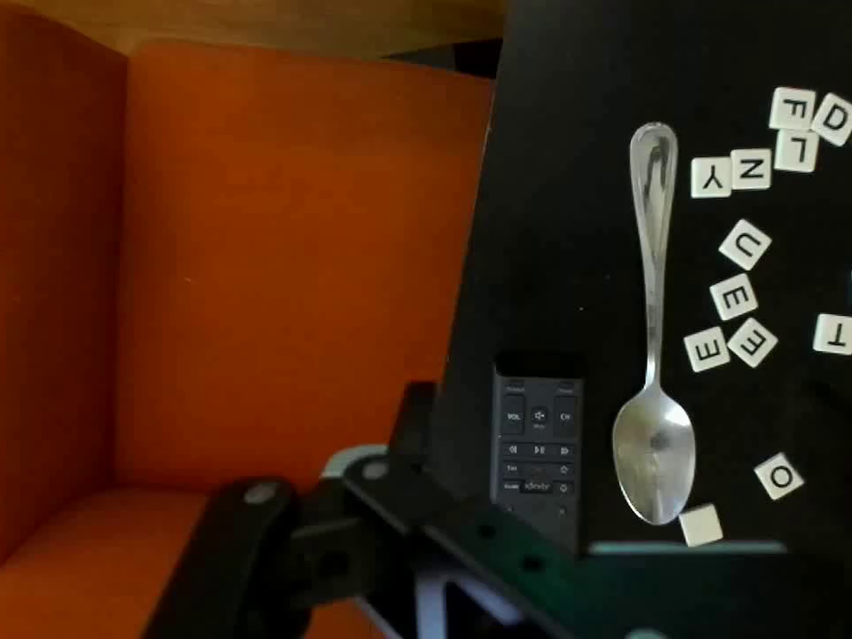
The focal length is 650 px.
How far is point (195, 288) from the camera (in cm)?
77.5
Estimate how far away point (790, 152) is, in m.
0.317
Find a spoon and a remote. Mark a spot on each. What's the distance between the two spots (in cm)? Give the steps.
Spoon: at (652, 433), depth: about 32.1 cm
Remote: at (538, 380), depth: about 31.4 cm
Offset across the image: about 6.3 cm
Depth offset = 32.1 - 31.4 = 0.7 cm
Distance = sqrt(offset across the image^2 + depth offset^2) = sqrt(6.3^2 + 0.7^2) = 6.3 cm
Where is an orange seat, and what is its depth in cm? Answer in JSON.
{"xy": [199, 201], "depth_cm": 76.2}
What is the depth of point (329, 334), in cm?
77.6
